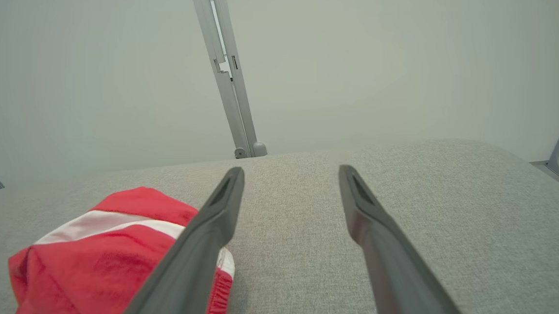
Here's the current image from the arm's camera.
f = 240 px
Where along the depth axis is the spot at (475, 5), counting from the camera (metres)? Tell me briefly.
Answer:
The camera sees the spot at (475, 5) at a depth of 0.524 metres.
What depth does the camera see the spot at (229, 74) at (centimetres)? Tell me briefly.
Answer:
The distance between the lens and the spot at (229, 74) is 65.1 centimetres.
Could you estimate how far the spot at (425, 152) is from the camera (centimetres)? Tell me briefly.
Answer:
Seen from the camera, the spot at (425, 152) lies at a depth of 36.1 centimetres.
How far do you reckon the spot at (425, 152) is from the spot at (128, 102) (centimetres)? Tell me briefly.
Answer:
The distance separating the spot at (425, 152) and the spot at (128, 102) is roughly 76.2 centimetres.
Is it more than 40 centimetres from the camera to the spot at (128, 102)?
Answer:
Yes
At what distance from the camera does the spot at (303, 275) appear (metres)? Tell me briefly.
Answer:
Measured from the camera, the spot at (303, 275) is 0.212 metres away.
